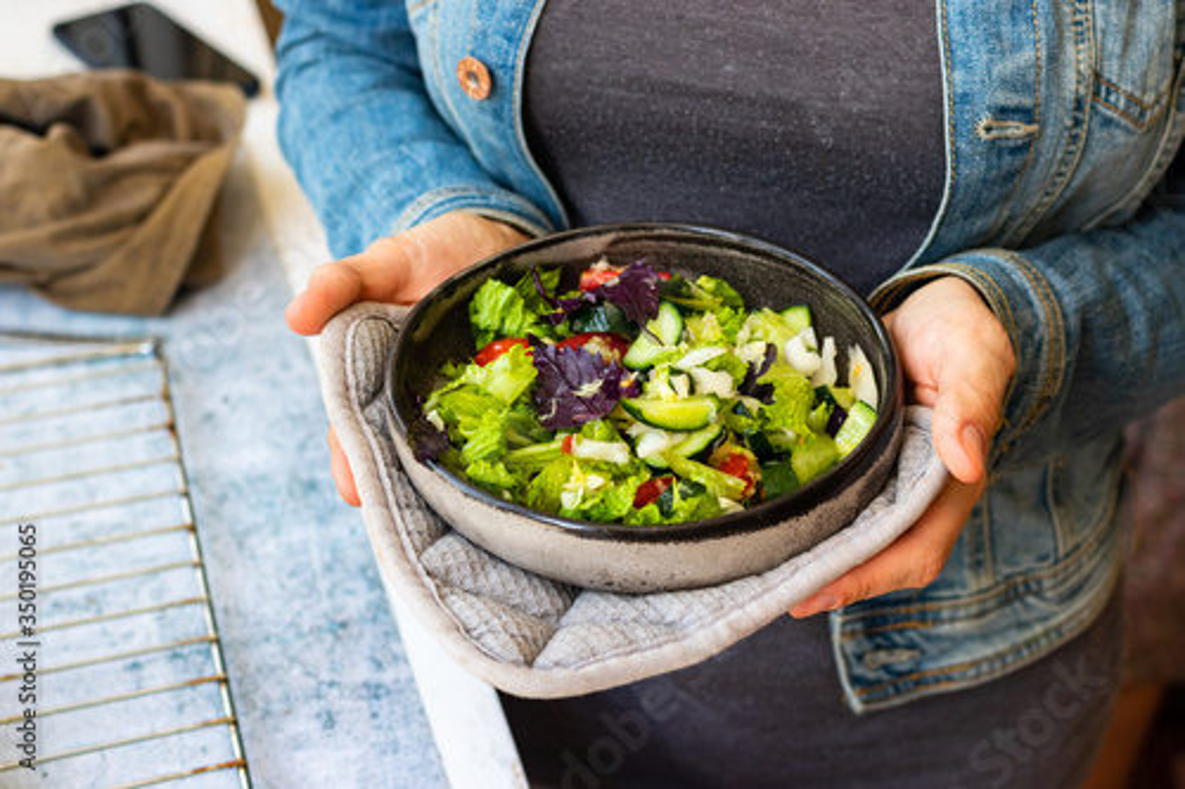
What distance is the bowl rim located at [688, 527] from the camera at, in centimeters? 63.2
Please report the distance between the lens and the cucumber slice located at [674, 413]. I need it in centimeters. 69.8
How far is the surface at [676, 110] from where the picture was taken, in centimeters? 81.6
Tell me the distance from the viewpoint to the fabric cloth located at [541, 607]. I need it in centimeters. 67.5
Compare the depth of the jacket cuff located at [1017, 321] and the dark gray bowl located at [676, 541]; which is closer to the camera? dark gray bowl
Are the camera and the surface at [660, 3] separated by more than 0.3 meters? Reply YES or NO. YES
